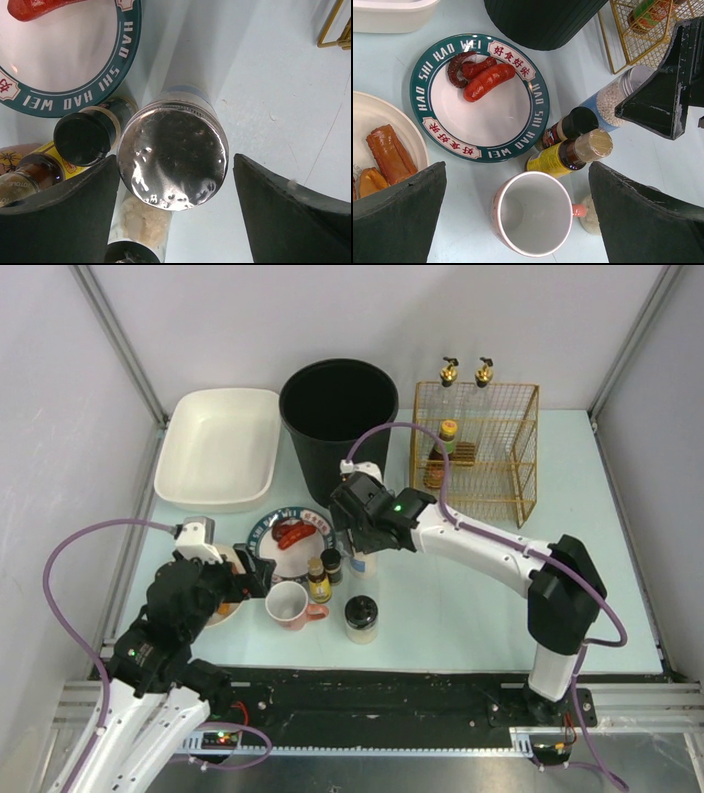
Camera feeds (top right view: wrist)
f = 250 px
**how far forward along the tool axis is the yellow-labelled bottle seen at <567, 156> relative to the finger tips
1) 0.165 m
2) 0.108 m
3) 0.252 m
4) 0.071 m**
4

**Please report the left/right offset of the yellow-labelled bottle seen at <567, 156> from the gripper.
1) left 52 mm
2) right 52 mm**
2

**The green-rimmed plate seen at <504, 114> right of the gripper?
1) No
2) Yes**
1

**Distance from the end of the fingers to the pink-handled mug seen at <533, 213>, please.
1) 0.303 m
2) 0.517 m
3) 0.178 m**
3

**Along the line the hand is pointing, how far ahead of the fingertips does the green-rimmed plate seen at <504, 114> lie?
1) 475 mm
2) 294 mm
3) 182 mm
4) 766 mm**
3

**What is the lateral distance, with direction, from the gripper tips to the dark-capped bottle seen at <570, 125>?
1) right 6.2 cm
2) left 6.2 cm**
1

